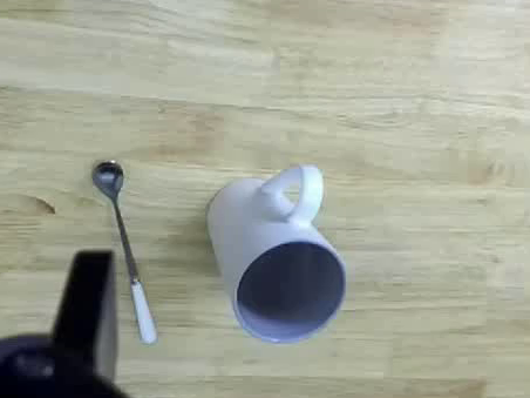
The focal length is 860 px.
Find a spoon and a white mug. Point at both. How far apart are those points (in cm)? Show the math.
Spoon: pixel (106, 174), depth ≈ 67.3 cm
White mug: pixel (283, 270), depth ≈ 66.5 cm
Gap in the image plane ≈ 15.7 cm
Depth gap = 67.3 - 66.5 = 0.8 cm
Straight-line distance = sqrt(gap in the image plane^2 + depth gap^2) = sqrt(15.7^2 + 0.8^2) = 15.7 cm
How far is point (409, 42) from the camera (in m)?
0.683
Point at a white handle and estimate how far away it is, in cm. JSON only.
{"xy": [136, 288], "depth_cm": 72.2}
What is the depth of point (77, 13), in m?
0.626
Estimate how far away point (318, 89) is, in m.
0.685
